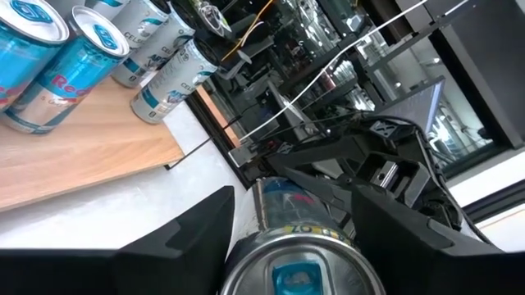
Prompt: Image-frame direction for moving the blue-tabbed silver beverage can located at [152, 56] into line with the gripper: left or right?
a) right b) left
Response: a

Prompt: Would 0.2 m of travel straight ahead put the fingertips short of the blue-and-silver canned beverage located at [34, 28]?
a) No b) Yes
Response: a

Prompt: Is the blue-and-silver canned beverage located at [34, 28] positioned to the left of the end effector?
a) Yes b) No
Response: a

